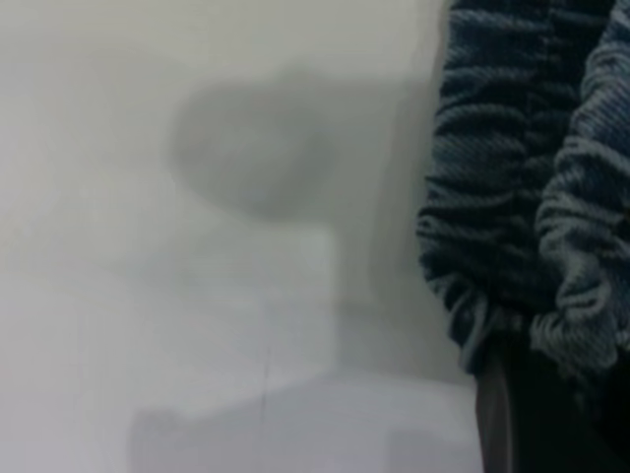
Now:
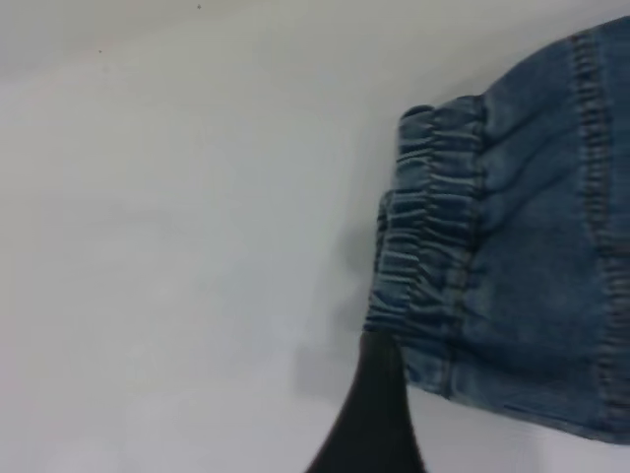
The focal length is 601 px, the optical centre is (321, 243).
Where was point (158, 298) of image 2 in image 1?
out of view
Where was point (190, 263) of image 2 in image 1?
out of view
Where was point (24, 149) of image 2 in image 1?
out of view
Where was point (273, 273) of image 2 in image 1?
out of view
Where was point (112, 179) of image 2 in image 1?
out of view
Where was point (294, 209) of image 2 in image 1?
out of view
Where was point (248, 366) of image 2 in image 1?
out of view
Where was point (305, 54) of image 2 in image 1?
out of view
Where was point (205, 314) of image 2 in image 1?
out of view
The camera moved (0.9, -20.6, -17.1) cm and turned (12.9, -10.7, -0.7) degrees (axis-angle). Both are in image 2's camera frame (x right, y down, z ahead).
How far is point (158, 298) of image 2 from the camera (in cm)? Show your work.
In image 1: out of view, so can't triangulate
Depth ~ 34.2 cm
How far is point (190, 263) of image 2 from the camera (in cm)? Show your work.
In image 1: out of view, so can't triangulate
Depth ~ 34.1 cm
